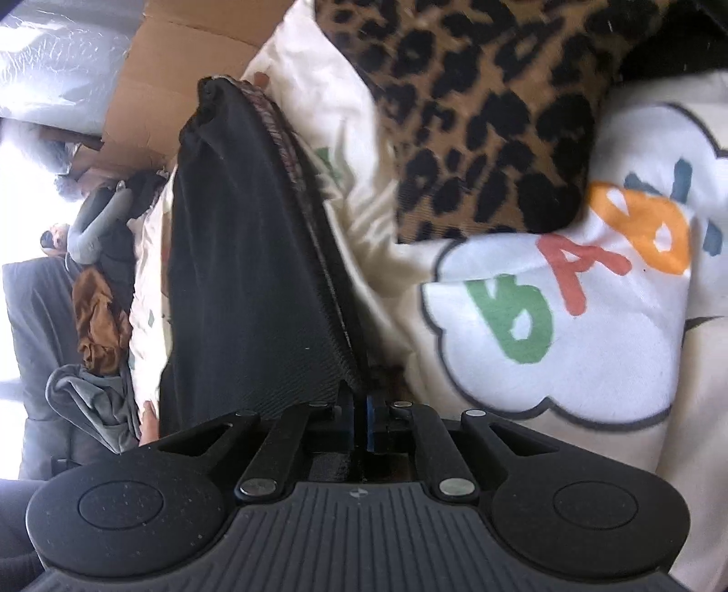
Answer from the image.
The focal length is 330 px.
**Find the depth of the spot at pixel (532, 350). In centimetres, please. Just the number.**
11.4

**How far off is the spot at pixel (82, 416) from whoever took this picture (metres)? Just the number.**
0.622

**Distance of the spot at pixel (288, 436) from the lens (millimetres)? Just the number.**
77

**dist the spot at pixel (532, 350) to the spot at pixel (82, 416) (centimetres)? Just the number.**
96.7

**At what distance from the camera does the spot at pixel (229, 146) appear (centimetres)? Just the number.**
26.7

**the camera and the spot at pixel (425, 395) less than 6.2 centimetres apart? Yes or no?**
No

